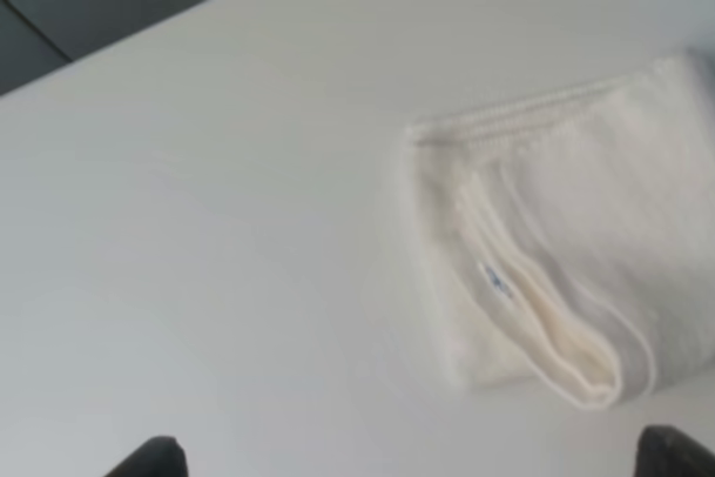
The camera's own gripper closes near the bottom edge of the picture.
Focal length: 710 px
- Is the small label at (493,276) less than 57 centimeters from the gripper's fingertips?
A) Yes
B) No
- A
